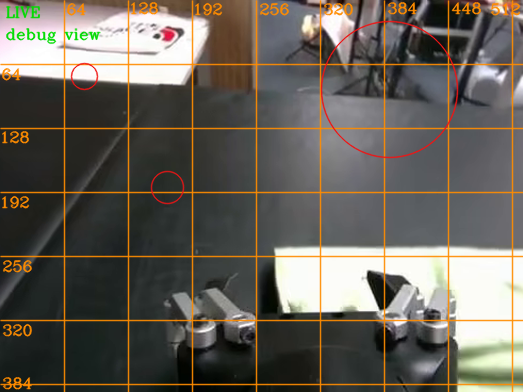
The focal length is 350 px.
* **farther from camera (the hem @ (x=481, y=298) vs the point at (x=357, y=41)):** point at (x=357, y=41)
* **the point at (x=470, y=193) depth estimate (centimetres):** 40.2
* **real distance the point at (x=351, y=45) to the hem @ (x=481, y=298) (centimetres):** 324.0
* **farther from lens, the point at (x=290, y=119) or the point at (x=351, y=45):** point at (x=351, y=45)
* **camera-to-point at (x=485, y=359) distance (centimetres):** 22.4
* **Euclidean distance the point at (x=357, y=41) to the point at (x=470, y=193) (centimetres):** 306.4
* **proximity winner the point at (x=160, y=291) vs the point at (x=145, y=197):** point at (x=160, y=291)
